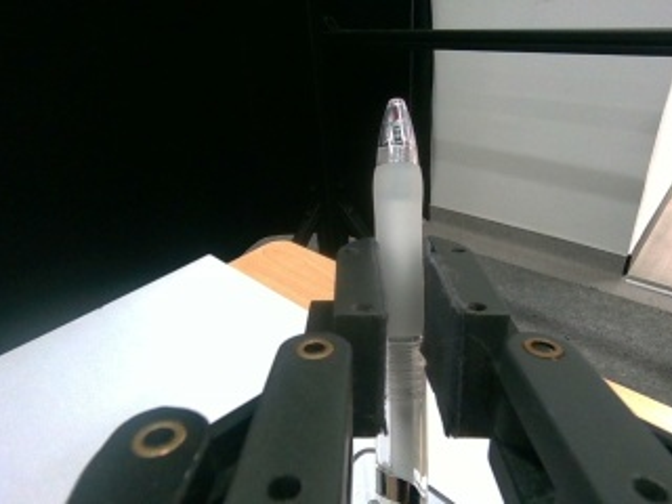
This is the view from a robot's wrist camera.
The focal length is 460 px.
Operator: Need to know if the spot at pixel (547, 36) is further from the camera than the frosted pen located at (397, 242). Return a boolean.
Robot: True
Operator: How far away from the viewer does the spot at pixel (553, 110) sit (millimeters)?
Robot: 1372 millimeters.
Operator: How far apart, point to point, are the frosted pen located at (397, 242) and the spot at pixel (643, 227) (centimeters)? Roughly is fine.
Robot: 176 centimeters.
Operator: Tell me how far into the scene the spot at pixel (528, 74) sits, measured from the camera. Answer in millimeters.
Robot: 1373 millimeters.
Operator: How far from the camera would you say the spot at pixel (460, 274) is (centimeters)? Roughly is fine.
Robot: 9 centimeters.
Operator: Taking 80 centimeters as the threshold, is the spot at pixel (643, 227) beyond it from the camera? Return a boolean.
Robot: True
